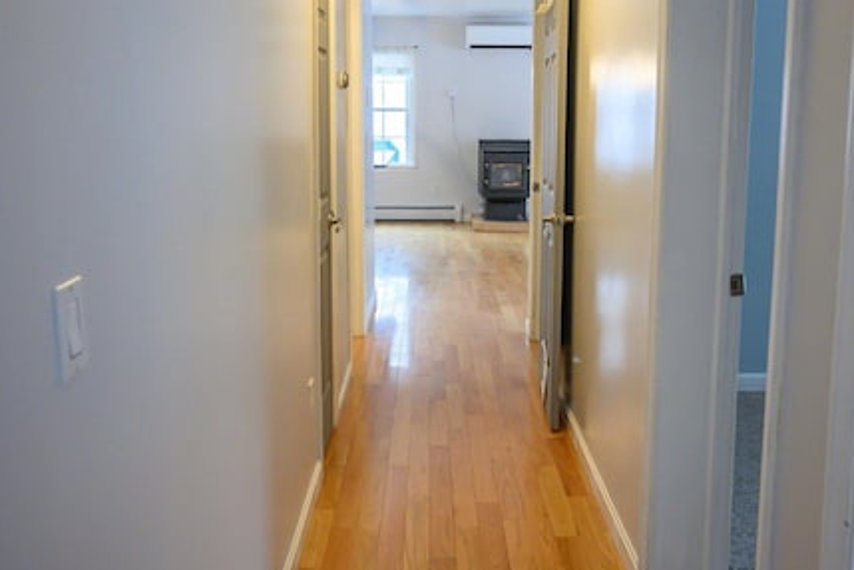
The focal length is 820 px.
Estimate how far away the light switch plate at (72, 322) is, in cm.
93.8
